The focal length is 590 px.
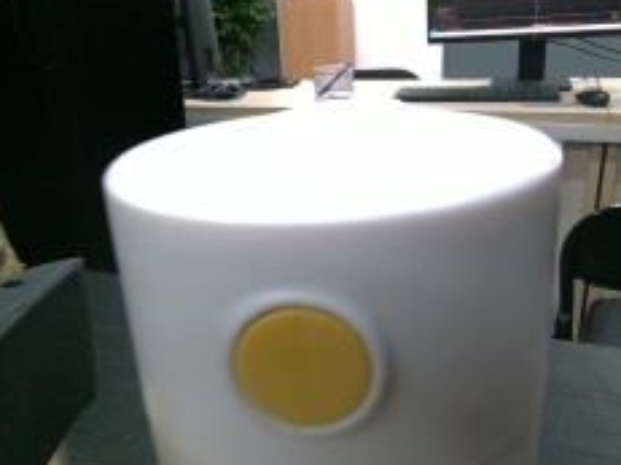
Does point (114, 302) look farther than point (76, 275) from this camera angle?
Yes

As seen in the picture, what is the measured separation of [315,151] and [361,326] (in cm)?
2.6

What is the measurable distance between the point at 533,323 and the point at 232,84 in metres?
1.89

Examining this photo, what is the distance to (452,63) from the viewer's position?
3.98 metres

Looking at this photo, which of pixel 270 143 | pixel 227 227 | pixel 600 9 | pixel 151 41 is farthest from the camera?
pixel 600 9

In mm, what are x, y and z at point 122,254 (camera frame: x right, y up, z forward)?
(-22, -3, 68)

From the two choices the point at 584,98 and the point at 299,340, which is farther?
the point at 584,98

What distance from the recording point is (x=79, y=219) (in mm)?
1442

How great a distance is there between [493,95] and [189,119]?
0.85 meters

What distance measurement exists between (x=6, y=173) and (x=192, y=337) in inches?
60.62

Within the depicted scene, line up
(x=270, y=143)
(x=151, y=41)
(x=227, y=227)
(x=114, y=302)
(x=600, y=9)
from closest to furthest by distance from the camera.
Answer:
(x=227, y=227) < (x=270, y=143) < (x=114, y=302) < (x=151, y=41) < (x=600, y=9)

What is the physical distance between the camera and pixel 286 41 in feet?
14.68

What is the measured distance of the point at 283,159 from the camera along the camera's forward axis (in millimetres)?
70

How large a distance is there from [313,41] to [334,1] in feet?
1.07

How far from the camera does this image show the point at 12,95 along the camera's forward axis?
140.7cm

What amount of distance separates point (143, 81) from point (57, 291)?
1.35 metres

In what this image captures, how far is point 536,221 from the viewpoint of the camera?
0.203 feet

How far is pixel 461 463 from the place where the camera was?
65mm

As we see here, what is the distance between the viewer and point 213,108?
1663mm

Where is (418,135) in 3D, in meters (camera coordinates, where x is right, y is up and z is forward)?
(0.014, 0.013, 0.076)

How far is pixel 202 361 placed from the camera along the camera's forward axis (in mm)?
62

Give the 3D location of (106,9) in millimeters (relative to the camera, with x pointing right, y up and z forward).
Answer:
(-453, 496, 1309)

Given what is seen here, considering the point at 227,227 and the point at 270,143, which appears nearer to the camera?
the point at 227,227
